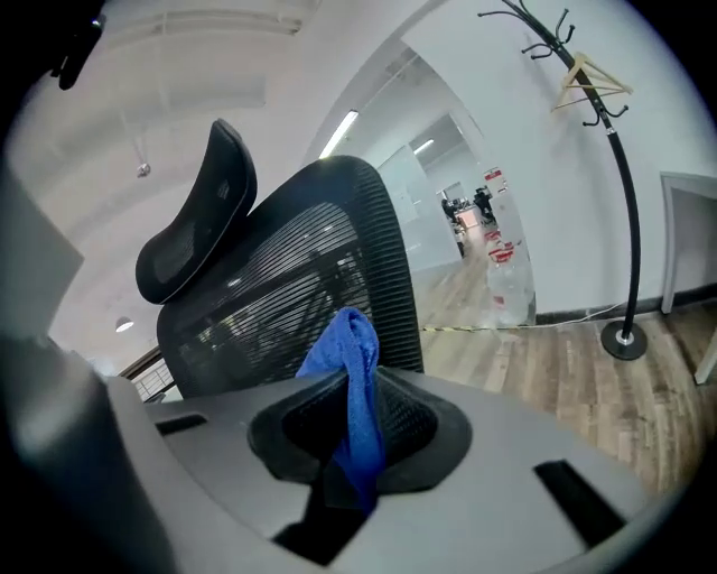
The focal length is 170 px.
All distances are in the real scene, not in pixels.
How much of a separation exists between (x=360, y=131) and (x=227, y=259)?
336.7 centimetres

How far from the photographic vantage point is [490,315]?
1.219 metres

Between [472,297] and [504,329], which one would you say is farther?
[472,297]

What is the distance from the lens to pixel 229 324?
189mm

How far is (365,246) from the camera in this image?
135mm

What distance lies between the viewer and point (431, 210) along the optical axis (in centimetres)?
285.3

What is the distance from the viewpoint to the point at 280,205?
161 mm

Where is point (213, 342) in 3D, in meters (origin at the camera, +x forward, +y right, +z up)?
(0.196, -0.221, -0.085)

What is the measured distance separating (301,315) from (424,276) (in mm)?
3204

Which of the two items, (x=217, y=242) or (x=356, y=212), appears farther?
(x=217, y=242)

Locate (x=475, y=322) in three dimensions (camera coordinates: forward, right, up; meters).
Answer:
(1.255, 0.944, -0.311)

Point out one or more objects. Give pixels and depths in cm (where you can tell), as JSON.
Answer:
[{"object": "chair", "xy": [291, 279], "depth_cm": 17.0}, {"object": "blue cloth", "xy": [348, 346], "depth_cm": 9.8}, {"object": "coat stand", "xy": [622, 168]}, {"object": "floor", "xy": [538, 359]}, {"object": "headrest", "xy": [191, 224]}]

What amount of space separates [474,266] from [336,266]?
2.807m

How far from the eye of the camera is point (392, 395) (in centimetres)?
7.8

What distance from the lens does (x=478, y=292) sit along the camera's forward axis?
164.4 centimetres

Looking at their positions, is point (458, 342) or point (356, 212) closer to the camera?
point (356, 212)

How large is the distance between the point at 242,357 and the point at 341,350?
0.179 metres

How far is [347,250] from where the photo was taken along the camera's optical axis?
15.2 cm
